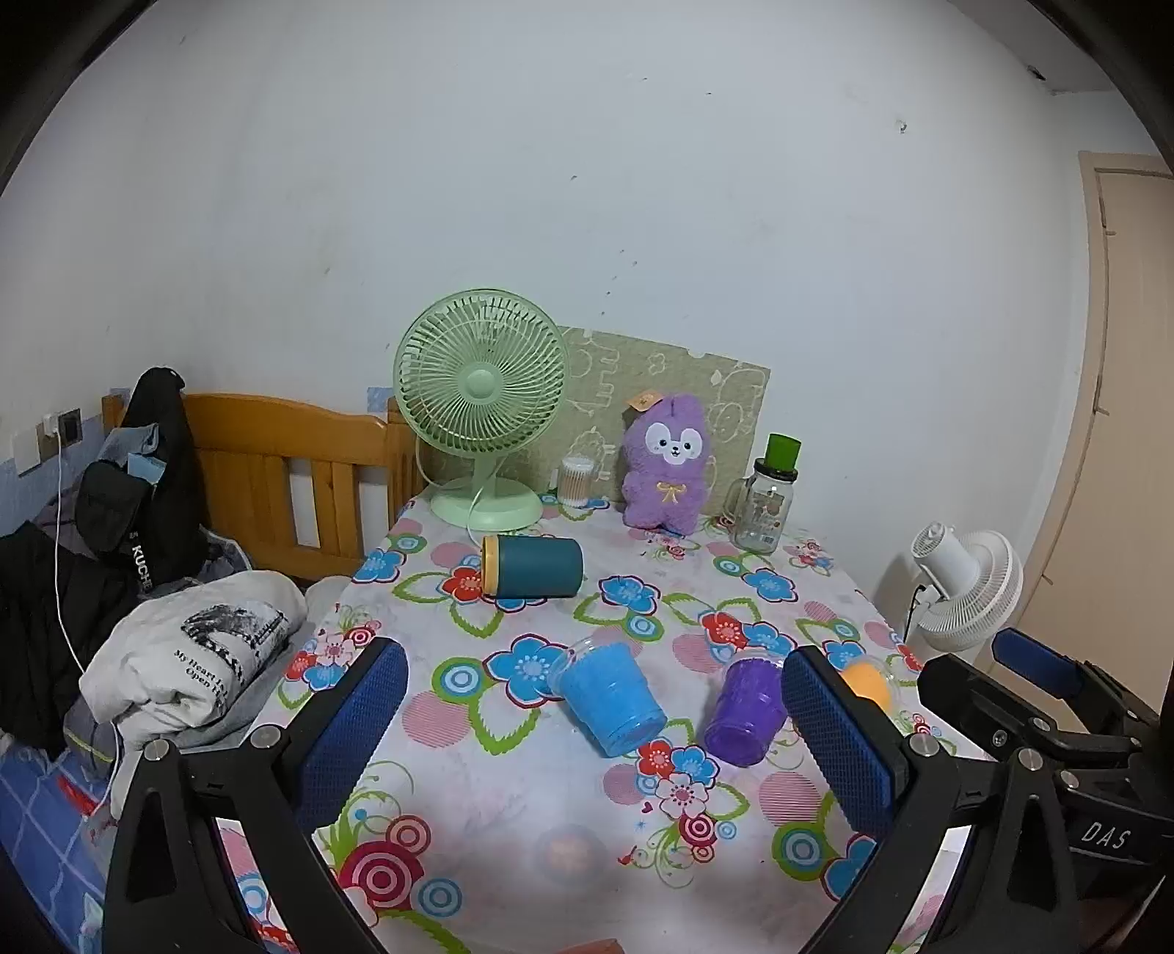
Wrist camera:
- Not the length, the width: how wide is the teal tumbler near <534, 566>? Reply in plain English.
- The true width of the teal tumbler near <534, 566> is 2.7 inches.
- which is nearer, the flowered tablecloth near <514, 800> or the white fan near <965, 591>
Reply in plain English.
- Between the flowered tablecloth near <514, 800> and the white fan near <965, 591>, the one closer to the camera is the flowered tablecloth.
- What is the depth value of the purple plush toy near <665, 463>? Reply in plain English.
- The z-distance from the camera to the purple plush toy near <665, 463> is 26.7 inches.
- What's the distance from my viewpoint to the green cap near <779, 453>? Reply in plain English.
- In camera coordinates, the green cap near <779, 453> has a depth of 25.0 inches.
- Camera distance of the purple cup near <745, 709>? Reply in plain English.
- The camera is separated from the purple cup near <745, 709> by 12.1 inches.
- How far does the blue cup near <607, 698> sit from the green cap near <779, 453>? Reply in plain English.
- The 3D distance between the green cap near <779, 453> and the blue cup near <607, 698> comes to 18.9 inches.
